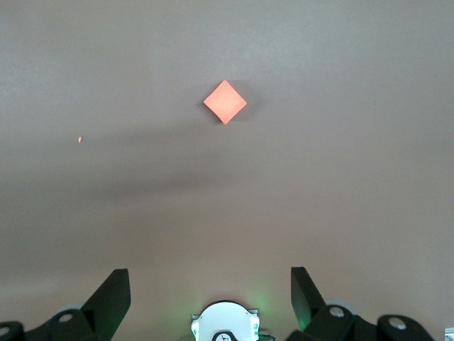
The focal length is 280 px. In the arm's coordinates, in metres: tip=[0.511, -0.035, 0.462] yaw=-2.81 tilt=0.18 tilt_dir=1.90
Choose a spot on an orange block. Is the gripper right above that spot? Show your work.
Orange block: pixel (225, 102)
Spot straight below the gripper: (221, 137)
Gap right in the image ≈ 0.008 m
Gap up in the image ≈ 0.079 m
Image right, in the arm's axes = (cos(yaw), sin(yaw)) = (cos(-2.81), sin(-2.81)) = (-0.946, -0.326)
Image up, in the arm's axes = (-sin(yaw), cos(yaw)) = (0.326, -0.946)
Move = gap right × image right + gap up × image up = 0.008 × (-0.946, -0.326) + 0.079 × (0.326, -0.946) = (0.018, -0.077) m
New position = tip + move = (0.511, -0.035) + (0.018, -0.077) = (0.529, -0.112) m
Distance to move = √(0.018² + (-0.077)²) = 0.079 m
Lined up (within 0.02 m)? 0.079 ≥ 0.02, so no
